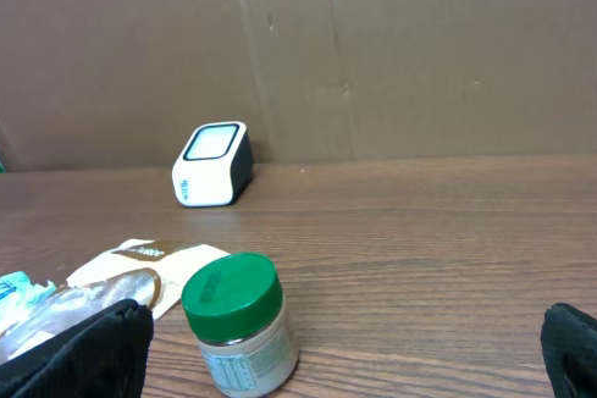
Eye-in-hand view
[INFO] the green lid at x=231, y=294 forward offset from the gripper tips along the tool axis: 13 cm
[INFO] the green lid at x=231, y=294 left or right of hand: left
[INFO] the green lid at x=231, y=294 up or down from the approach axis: down
